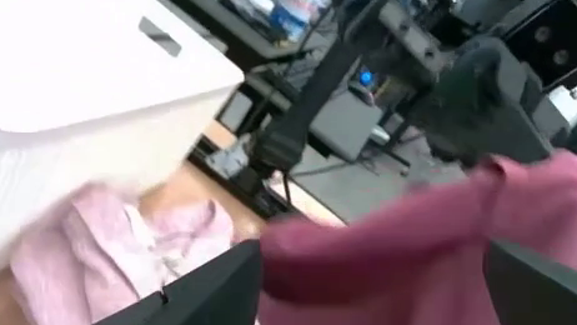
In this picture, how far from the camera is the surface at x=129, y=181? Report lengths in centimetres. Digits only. 52.8
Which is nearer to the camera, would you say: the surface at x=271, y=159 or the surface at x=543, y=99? surface at x=543, y=99
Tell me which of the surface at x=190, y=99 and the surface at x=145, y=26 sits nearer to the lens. surface at x=190, y=99
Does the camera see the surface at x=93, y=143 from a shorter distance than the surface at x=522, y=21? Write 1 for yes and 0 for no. 0
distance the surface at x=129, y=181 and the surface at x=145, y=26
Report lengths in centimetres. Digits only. 25.7
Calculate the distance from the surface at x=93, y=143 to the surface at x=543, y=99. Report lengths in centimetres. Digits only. 36.0
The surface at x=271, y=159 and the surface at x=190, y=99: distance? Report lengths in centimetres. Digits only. 26.2
